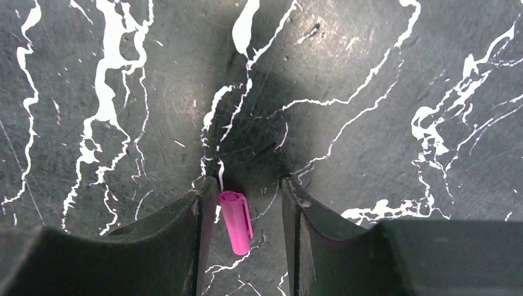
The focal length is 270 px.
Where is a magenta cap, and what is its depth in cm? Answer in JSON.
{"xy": [235, 222], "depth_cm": 15.3}
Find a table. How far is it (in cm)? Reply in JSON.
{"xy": [395, 92], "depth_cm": 13.0}
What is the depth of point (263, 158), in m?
0.145
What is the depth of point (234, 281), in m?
0.186
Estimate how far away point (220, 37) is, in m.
0.120
